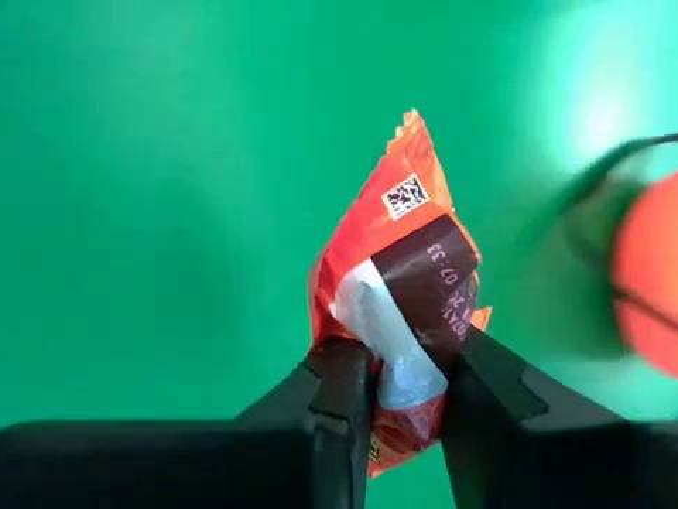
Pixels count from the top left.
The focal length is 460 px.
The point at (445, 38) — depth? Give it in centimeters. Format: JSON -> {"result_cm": 22.2}
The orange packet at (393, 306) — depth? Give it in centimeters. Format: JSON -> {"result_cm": 7.8}
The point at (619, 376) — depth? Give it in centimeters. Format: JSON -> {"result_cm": 32.0}
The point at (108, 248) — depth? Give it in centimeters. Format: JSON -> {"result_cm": 15.6}
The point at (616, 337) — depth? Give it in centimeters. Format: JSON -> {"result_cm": 31.6}
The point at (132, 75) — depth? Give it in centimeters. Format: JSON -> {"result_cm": 15.6}
